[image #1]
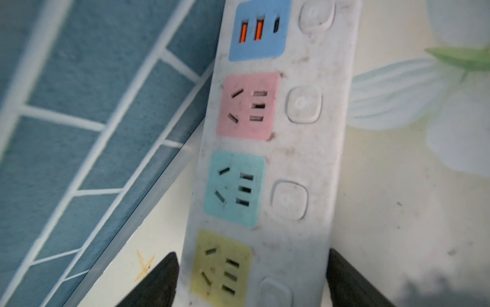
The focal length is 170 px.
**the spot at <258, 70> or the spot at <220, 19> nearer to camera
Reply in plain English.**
The nearer one is the spot at <258, 70>.

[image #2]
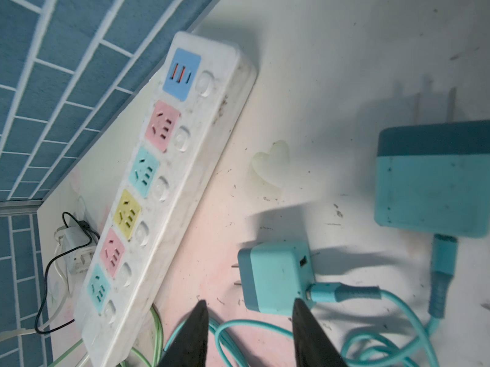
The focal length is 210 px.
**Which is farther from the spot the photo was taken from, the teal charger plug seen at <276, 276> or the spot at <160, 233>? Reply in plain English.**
the spot at <160, 233>

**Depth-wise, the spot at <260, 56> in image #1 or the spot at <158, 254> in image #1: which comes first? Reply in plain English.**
The nearer one is the spot at <260, 56> in image #1.

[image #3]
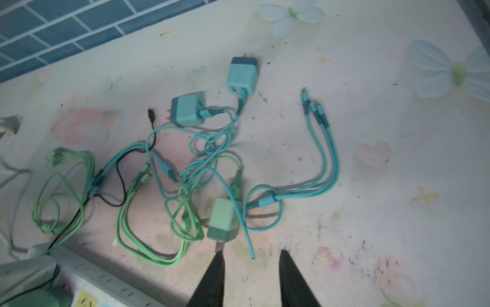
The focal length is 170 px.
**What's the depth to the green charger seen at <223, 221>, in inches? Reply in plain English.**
7.8 inches, roughly.

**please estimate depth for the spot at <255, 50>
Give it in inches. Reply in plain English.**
It's about 11.5 inches away.

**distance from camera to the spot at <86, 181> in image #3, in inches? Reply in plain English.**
Depth: 12.3 inches.

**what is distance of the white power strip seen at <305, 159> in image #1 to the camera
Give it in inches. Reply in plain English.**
2.9 inches.

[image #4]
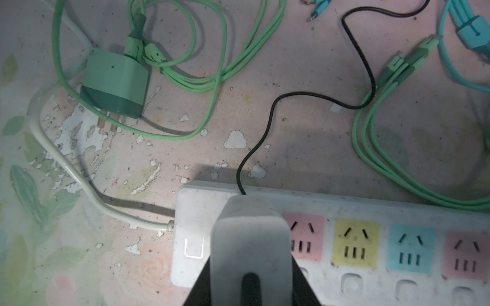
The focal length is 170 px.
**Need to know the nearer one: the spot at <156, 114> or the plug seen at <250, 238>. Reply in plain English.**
The plug seen at <250, 238> is nearer.

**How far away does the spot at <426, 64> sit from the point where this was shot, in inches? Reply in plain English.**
I'd say 6.4 inches.

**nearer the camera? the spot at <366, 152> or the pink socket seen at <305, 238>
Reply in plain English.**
The pink socket seen at <305, 238>, it seems.

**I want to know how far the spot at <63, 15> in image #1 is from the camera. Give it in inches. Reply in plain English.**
About 3.1 inches from the camera.

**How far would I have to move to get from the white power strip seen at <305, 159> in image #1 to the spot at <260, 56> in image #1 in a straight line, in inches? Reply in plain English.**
Around 2.1 inches.

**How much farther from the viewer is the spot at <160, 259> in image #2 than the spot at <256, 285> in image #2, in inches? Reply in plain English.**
It's 2.1 inches farther away.

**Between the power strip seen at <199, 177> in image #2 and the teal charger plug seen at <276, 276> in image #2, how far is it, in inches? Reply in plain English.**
Straight line: 3.7 inches.

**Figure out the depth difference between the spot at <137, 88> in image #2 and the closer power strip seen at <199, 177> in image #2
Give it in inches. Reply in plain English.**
It's 5.3 inches deeper.

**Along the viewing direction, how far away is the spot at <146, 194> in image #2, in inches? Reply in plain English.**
I'd estimate 7.4 inches.

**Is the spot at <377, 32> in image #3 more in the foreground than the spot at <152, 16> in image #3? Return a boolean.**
True

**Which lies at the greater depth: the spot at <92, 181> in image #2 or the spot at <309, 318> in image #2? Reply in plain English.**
Probably the spot at <92, 181> in image #2.

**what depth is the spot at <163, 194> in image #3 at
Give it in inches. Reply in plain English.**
The camera is 10.4 inches from the spot at <163, 194> in image #3.

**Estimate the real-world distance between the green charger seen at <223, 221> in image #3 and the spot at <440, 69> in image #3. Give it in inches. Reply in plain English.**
Approximately 12.8 inches.

